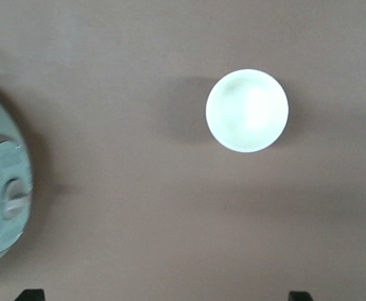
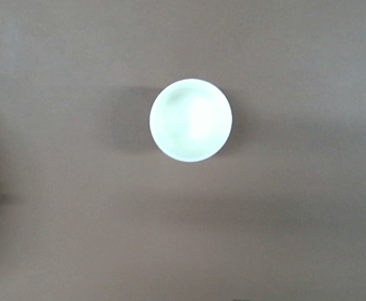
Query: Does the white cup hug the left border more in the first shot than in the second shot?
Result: no
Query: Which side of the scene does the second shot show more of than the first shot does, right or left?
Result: right
